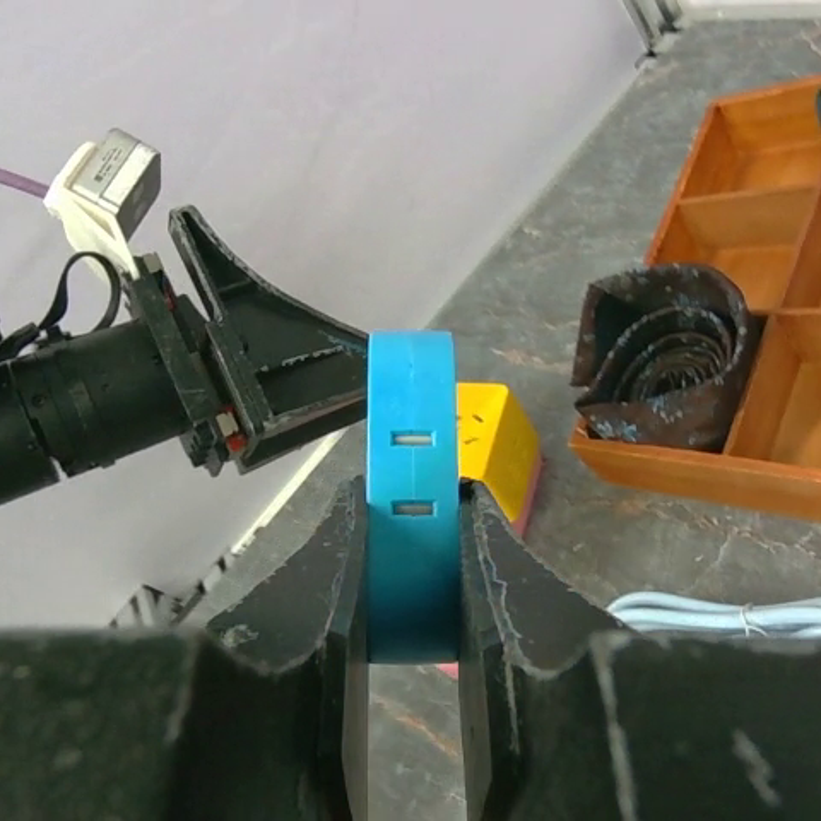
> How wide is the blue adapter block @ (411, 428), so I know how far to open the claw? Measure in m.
0.016 m
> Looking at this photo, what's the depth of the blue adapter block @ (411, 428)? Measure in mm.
133 mm
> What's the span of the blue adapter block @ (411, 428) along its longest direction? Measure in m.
0.060 m
